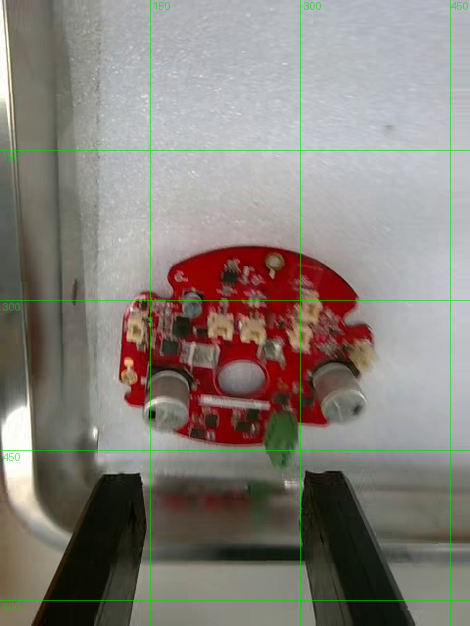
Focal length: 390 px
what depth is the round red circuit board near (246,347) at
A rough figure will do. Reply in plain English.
In camera coordinates, the round red circuit board near (246,347) has a depth of 139 millimeters.
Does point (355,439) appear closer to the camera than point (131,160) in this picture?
No.
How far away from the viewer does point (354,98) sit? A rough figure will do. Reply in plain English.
Point (354,98) sits 125 millimeters from the camera.
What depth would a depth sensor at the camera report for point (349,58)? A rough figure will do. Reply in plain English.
The range from the camera to point (349,58) is 121 millimeters.
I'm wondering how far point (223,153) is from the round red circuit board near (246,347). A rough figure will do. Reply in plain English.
From the round red circuit board near (246,347) to point (223,153) it is 67 millimeters.
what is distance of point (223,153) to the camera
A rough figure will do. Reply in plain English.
The distance from the camera to point (223,153) is 126 millimeters.
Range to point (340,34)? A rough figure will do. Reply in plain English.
Point (340,34) is at a depth of 118 millimeters.
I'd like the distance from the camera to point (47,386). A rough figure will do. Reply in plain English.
Point (47,386) appears at a camera distance of 130 millimeters.
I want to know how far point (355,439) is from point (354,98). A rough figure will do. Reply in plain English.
The actual distance between point (355,439) and point (354,98) is close to 136 millimeters.
